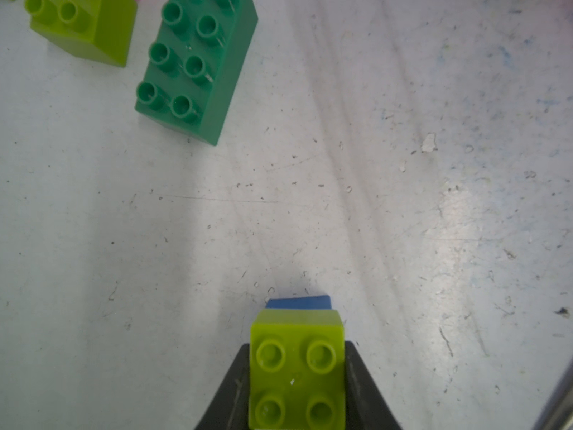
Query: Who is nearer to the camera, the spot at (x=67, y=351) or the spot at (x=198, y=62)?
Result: spot at (x=198, y=62)
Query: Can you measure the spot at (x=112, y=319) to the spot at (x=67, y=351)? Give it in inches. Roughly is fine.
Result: 1
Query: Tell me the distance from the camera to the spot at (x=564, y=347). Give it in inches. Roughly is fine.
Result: 4
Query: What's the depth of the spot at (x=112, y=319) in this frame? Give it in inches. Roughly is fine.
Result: 5
